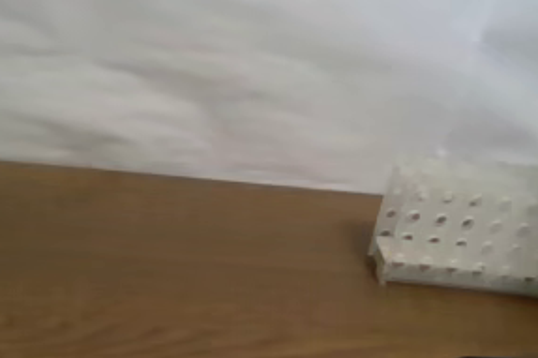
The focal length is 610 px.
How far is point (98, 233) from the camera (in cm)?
51.1
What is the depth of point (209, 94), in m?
0.592
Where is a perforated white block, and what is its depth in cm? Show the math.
Position in the image: (493, 227)
Edges: (497, 290), (510, 165)
Size in the image = √((510 - 497)² + (290 - 165)²) = 126 px
Real size ≈ 10.1 cm
Depth = focal length · real size / size in the image = 610 · 10.1 / 126 = 48.9 cm
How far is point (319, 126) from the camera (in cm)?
61.1
